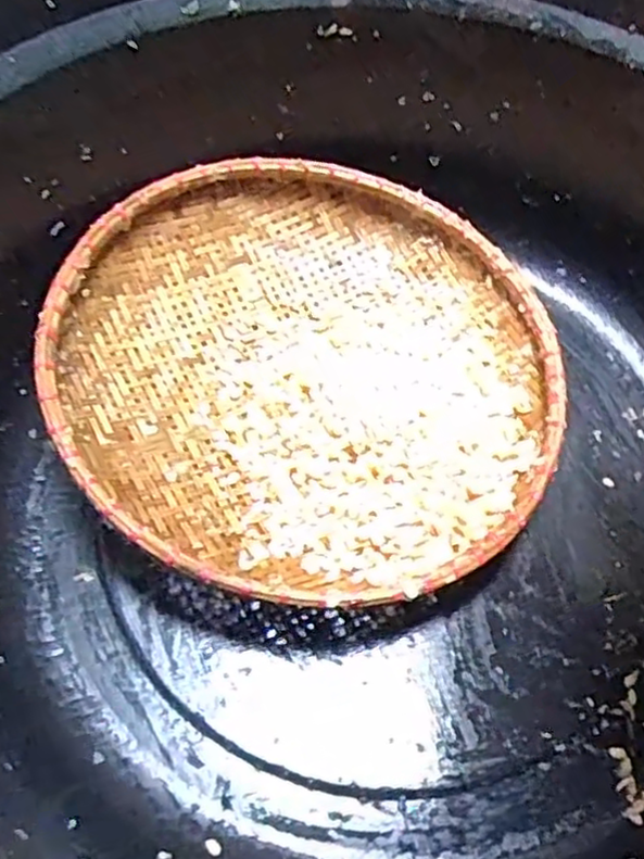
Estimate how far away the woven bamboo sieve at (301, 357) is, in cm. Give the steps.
Edge pixels: (34, 380), (567, 384)
True size ≈ 38.5 cm
Apparent size = √((567 - 34)² + (384 - 380)²) = 533 px
Focal length ≈ 760 px
Depth = focal length × true size / apparent size = 760 × 38.5 / 533 = 54.9 cm
